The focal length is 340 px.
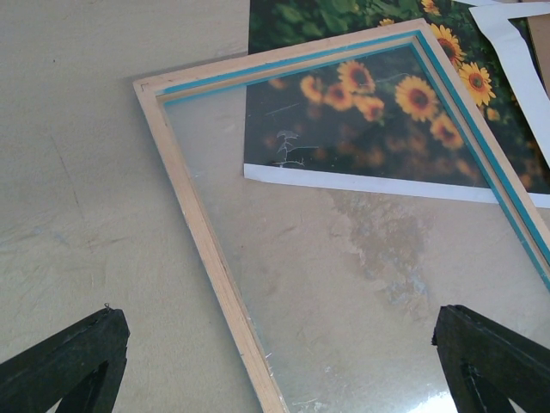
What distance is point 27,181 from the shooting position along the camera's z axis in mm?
262

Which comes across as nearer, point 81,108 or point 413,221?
point 81,108

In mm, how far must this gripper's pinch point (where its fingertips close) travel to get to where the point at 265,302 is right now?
189

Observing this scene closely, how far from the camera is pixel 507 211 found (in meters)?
0.358

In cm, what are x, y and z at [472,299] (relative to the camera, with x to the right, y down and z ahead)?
(19.1, 9.0, 32.4)

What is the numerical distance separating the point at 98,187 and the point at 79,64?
118 millimetres

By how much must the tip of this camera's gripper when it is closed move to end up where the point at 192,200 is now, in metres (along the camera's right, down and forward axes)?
(-0.069, -0.040, 0.175)

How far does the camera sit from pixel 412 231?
32.9 cm

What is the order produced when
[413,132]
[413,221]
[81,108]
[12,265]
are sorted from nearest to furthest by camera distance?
1. [12,265]
2. [81,108]
3. [413,221]
4. [413,132]

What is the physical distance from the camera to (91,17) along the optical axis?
313 mm

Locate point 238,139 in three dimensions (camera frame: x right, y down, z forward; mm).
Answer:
(-35, -63, 313)

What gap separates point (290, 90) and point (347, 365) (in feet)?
0.859

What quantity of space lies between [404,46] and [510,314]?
1.028 feet

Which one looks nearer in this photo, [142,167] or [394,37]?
[142,167]

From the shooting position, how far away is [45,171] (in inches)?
10.51

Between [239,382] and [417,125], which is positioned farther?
[417,125]

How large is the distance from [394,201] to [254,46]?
0.214m

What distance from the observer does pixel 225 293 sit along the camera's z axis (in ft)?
0.839

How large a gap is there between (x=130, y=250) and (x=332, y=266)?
0.170 meters

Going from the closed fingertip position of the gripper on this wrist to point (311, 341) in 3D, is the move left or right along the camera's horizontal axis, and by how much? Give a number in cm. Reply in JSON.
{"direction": "right", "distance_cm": 2.8}

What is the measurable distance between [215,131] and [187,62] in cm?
7.8

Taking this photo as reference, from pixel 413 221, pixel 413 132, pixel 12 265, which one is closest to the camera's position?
pixel 12 265

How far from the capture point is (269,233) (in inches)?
11.63

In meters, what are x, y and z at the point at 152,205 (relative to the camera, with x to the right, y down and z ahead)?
(-0.103, -0.002, 0.279)

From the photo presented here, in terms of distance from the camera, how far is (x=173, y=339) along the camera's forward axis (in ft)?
0.837

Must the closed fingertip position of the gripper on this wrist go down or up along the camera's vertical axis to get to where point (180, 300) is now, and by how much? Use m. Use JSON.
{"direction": "down", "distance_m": 0.039}

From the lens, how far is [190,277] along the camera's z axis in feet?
0.886
